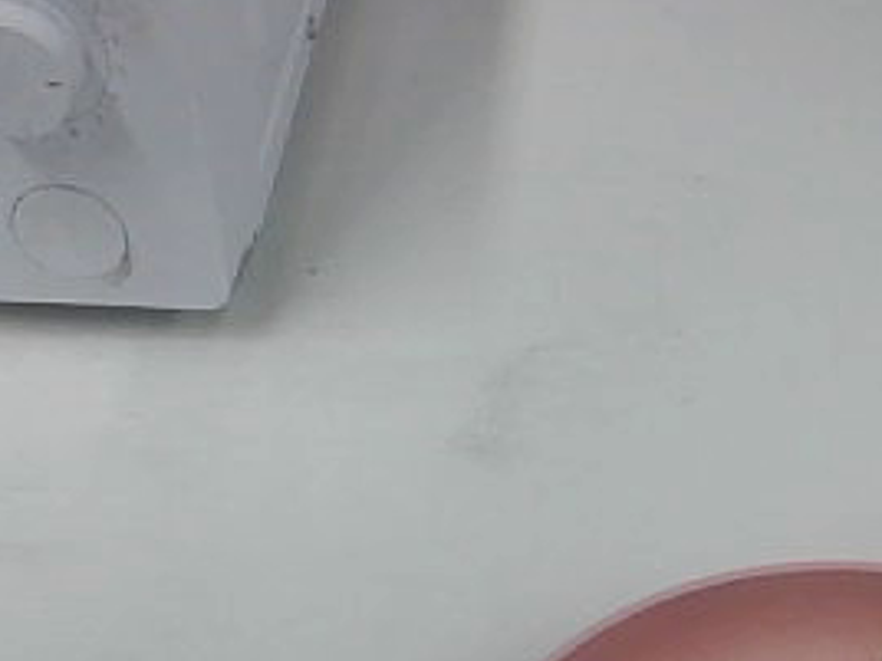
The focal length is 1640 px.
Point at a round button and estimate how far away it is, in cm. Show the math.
Pixel: (64, 225)
Edge pixels: (14, 231), (126, 231)
Span in pixels = 126 − 14 = 112 px
Physical span ≈ 3.6 cm
Depth = focal length × physical span ÷ span in pixels = 1640 × 3.6 ÷ 112 = 52.7 cm
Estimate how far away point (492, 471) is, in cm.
49.8
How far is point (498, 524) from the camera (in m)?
0.484
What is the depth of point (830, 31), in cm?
65.3
